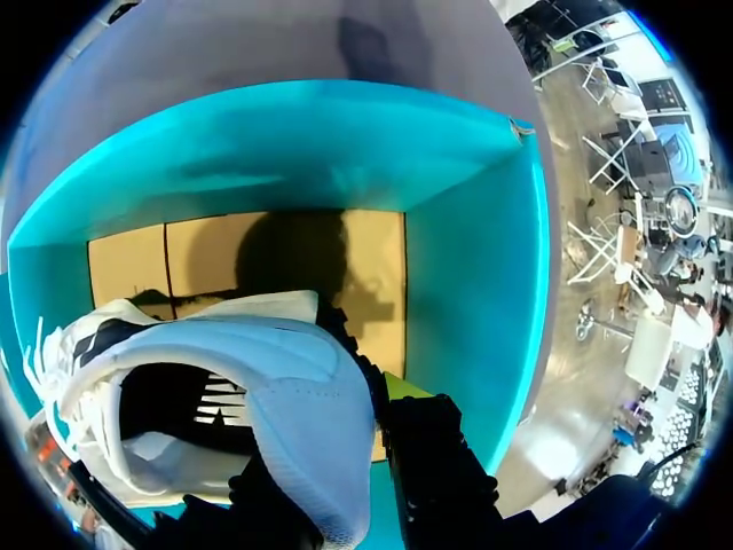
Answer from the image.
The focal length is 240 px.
Judging from the image, how far is the spot at (262, 218) from the pale-blue heel panel at pixel (310, 402)? about 15.2 centimetres
I want to know how far the pale-blue heel panel at pixel (310, 402) is from the camera. about 6.7 centimetres
Camera-to-spot at (262, 218) range? about 17.4 centimetres
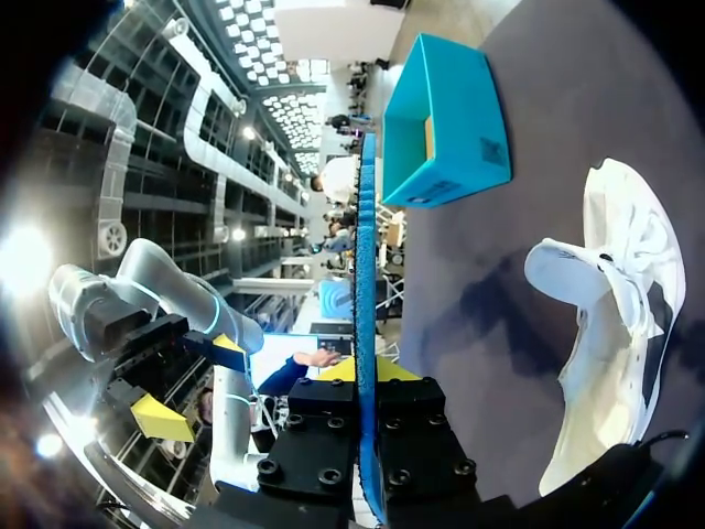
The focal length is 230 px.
Judging from the image, how far is the insole at pixel (364, 332) from the spot at (392, 154)? about 65.4 centimetres
I want to know how far the spot at (188, 183) is from the camera. about 413.7 centimetres
Camera-to-spot at (392, 154) range? about 62.1 centimetres
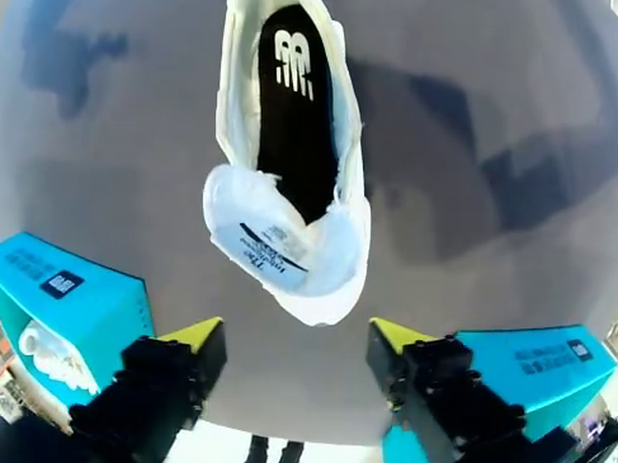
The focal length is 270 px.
Judging from the image, how far is the white sneaker at pixel (326, 180) from the black insole at pixel (295, 113)? about 5.9 centimetres
I want to know how far the white sneaker at pixel (326, 180) is from the camera. about 21.1 centimetres
Camera-to-spot at (338, 308) range? about 22.3 centimetres
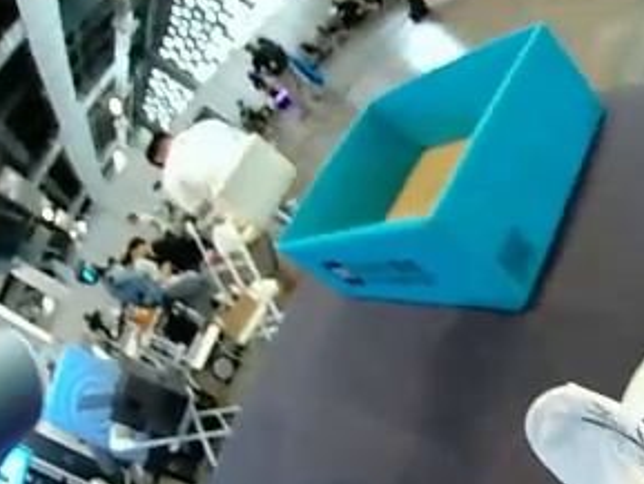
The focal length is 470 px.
Judging from the image, how far is the spot at (444, 351) from the spot at (330, 436)? about 20.0 centimetres
I want to know how far the spot at (473, 440) is from the camera. about 37.3 centimetres
Camera-to-spot at (420, 41) range? about 470.6 centimetres
